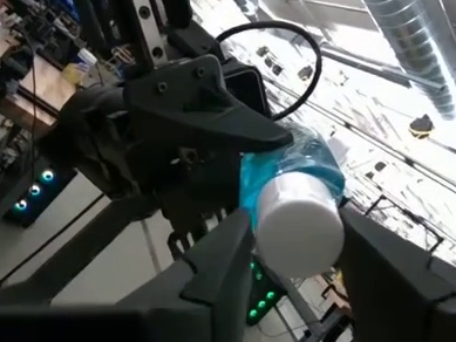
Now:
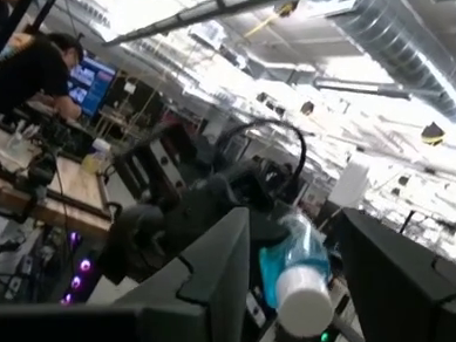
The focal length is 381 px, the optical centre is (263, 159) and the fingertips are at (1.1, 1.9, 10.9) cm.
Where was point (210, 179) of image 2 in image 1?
[199, 58]
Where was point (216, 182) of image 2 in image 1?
[207, 61]
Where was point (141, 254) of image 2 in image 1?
[93, 140]
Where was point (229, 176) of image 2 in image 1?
[223, 66]
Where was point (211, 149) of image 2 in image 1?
[207, 39]
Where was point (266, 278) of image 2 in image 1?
[246, 185]
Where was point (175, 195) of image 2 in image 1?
[149, 63]
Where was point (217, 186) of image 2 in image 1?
[207, 68]
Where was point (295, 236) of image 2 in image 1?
[299, 141]
